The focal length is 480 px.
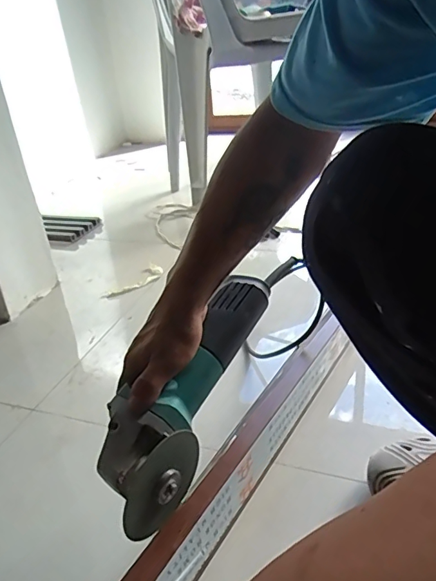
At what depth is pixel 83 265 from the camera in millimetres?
1147

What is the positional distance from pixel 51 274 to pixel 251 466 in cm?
70.4

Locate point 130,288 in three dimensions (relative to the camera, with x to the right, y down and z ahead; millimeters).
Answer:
(-186, -5, 1011)

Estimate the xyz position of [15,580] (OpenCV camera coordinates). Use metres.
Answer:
(-0.210, 0.301, 0.495)

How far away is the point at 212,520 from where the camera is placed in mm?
459

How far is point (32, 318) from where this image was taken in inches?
37.15

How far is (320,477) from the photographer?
55.5 cm

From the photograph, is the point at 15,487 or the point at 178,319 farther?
the point at 15,487

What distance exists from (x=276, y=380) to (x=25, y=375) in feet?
1.385

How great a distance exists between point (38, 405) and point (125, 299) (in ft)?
1.046

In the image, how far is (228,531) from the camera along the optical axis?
1.641ft

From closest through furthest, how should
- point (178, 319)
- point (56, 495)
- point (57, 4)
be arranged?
point (178, 319) < point (56, 495) < point (57, 4)

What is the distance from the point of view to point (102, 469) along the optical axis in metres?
0.410

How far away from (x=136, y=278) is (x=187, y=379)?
24.31 inches

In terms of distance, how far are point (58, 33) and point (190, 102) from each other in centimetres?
113.2

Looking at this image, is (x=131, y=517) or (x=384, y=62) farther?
(x=131, y=517)

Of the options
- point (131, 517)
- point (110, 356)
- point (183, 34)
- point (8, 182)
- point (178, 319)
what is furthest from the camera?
point (183, 34)

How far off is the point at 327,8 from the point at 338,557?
32.8 centimetres

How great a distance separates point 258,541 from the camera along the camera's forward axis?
0.498 metres

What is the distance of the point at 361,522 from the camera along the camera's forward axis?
0.607 ft

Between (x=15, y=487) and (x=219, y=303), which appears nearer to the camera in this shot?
(x=219, y=303)

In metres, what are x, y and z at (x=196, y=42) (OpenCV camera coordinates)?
(-0.059, -0.667, 1.279)

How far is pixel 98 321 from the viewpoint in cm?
90.3
